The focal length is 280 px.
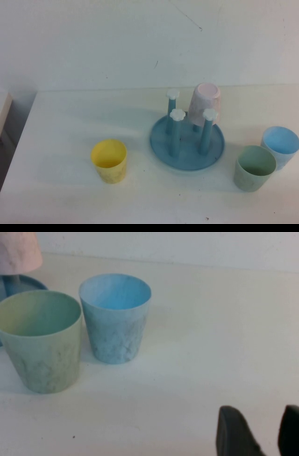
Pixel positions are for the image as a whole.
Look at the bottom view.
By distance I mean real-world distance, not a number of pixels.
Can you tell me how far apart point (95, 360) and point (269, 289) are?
367 millimetres

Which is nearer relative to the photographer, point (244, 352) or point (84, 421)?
point (84, 421)

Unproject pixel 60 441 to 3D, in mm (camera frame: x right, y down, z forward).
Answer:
(-83, 86, 268)

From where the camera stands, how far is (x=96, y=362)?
1.144ft

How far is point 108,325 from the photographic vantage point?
0.295 metres

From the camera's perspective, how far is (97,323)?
297 millimetres

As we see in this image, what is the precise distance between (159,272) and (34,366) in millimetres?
345

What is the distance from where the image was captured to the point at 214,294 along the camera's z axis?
50.2cm

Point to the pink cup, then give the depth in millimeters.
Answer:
(18,253), 359 millimeters

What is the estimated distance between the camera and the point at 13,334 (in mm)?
291

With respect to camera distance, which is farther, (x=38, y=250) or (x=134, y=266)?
(x=134, y=266)

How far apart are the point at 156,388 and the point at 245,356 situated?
0.140 meters

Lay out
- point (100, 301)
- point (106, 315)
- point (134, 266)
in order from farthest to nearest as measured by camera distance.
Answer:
point (134, 266) > point (100, 301) > point (106, 315)

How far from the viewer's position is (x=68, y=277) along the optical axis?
500mm

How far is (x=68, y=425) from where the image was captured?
281mm

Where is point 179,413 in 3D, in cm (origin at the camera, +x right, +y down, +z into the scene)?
(3.3, 6.9, 30.5)

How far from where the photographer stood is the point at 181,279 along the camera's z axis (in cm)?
53.4

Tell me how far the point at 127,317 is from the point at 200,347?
0.457 feet
